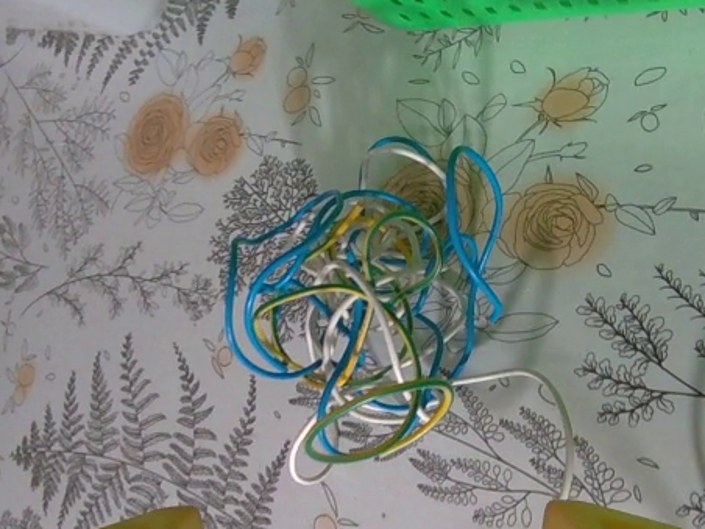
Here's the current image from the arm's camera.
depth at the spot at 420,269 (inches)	6.9
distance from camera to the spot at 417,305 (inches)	7.0
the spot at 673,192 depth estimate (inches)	6.3
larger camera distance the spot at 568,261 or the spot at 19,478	spot at 19,478
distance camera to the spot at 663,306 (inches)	6.0
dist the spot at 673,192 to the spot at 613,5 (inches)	2.1
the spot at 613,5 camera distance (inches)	6.5
